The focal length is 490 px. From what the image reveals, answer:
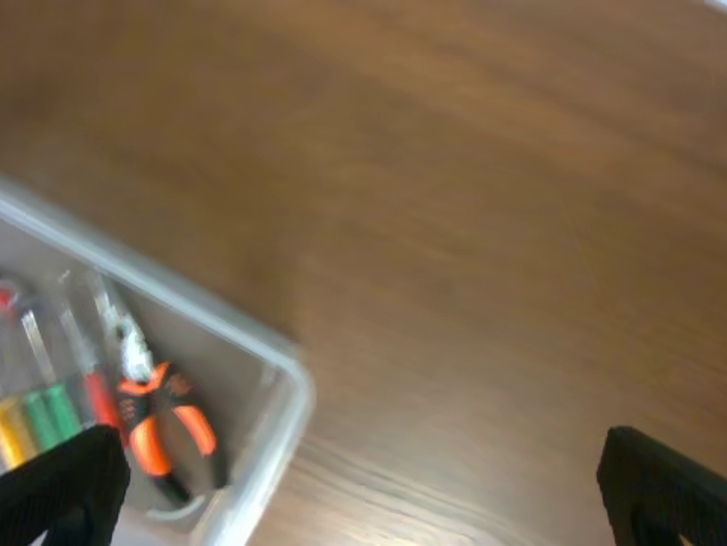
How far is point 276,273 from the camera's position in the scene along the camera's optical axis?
33.6cm

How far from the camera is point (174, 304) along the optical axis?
1.087 feet

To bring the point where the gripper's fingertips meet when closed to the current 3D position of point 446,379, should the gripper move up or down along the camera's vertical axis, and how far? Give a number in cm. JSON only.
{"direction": "down", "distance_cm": 4.1}

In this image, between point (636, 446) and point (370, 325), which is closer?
point (636, 446)

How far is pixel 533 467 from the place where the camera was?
13.92 inches

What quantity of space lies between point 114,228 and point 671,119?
15.62 inches

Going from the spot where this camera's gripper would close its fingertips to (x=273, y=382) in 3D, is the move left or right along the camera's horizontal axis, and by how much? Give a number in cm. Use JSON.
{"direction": "left", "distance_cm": 6.1}

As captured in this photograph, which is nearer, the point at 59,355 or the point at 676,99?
the point at 59,355

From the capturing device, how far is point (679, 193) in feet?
1.156

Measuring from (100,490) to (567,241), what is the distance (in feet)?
1.083

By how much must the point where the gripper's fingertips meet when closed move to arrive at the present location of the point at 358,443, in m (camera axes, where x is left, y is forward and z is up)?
(0.003, 0.250, -0.085)

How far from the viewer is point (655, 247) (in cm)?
35.3

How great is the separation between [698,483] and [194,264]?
310mm

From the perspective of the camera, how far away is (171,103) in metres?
0.327

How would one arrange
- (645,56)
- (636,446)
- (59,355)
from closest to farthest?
(636,446), (59,355), (645,56)

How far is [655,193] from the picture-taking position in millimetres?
351

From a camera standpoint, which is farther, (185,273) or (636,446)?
(185,273)

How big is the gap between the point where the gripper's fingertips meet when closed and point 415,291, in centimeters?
25.2

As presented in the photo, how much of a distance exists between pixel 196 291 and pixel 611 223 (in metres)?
0.295

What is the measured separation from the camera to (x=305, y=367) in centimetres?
34.0

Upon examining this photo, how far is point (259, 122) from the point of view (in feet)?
1.087

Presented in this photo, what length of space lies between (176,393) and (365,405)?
0.423 ft

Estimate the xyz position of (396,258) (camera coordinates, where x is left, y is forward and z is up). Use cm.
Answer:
(-2.2, 34.1, 1.0)

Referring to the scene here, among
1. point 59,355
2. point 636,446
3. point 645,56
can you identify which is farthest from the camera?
point 645,56

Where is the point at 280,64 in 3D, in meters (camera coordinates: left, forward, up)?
(0.056, 0.331, 0.141)

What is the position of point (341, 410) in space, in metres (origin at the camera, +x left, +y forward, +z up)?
(0.015, 0.343, -0.096)

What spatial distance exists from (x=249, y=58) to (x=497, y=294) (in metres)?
0.235
